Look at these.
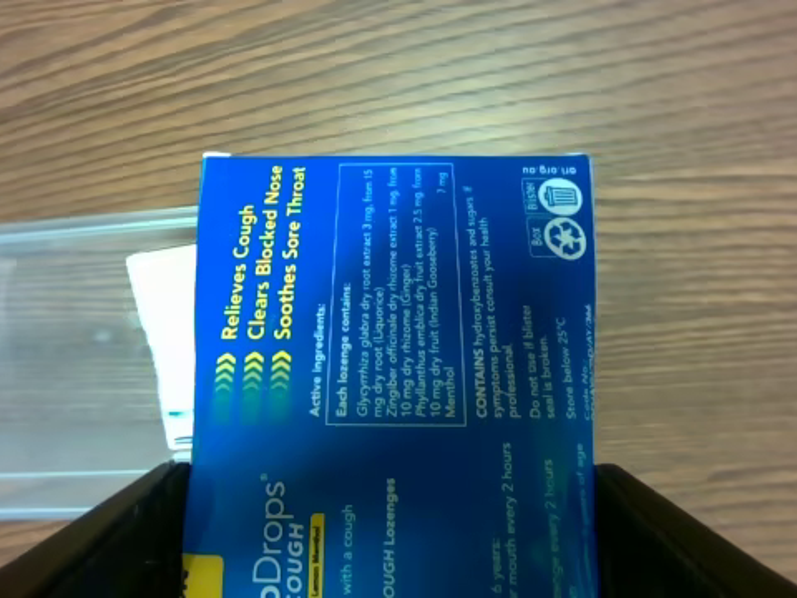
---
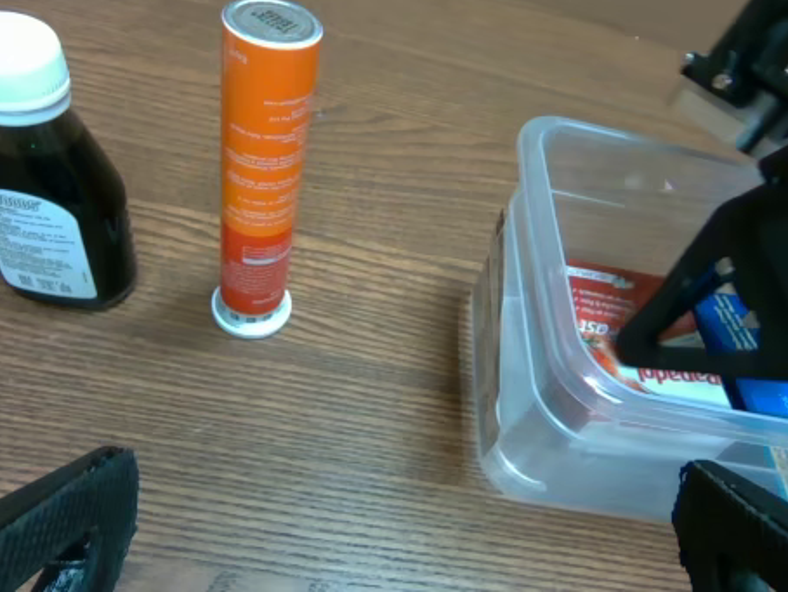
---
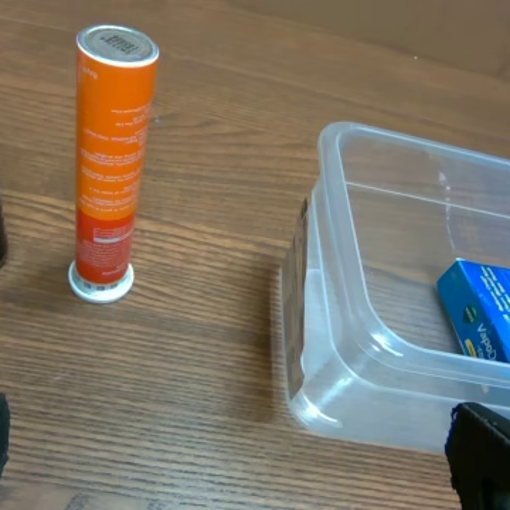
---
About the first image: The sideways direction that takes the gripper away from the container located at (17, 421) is right.
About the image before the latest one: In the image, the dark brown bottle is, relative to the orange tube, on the left.
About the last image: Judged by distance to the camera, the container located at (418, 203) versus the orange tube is farther.
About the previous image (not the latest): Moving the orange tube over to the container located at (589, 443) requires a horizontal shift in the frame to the right.
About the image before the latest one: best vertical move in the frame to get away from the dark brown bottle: down
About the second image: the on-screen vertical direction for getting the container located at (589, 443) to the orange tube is up
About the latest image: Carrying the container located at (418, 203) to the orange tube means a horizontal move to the left in the frame.
